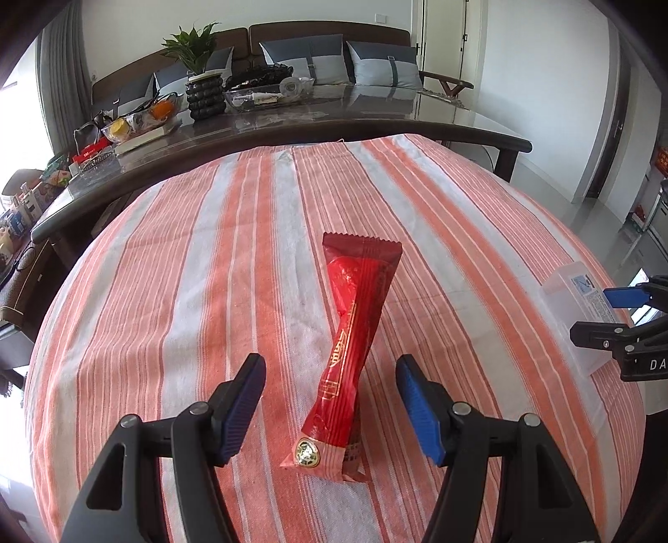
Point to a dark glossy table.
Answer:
[334, 121]

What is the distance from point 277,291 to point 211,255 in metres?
0.07

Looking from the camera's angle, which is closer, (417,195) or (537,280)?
(537,280)

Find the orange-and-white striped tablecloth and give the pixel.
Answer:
[201, 293]

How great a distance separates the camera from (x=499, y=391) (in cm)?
11.9

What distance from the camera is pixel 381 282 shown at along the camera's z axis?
4.46 inches

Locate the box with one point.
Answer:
(576, 309)

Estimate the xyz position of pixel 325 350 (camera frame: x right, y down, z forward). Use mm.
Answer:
(-3, 35, 141)

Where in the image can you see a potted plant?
(201, 84)

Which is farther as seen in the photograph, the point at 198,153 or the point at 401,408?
the point at 198,153

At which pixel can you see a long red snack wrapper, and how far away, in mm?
(355, 330), 101 mm

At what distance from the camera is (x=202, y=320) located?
0.15 metres

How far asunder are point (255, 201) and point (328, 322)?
0.16 m

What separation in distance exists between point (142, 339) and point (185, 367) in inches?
1.77

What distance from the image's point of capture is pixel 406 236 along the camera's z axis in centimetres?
20.5

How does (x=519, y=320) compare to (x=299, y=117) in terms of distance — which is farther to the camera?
(x=299, y=117)

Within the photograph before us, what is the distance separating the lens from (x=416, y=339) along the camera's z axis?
143mm

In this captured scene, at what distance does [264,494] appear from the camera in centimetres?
9.0

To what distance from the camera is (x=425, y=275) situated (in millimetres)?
177

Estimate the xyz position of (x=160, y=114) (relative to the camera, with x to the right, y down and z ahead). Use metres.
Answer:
(-0.402, -0.415, 0.405)

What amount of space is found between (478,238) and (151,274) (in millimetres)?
293

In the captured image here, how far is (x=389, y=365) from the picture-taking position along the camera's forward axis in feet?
0.44
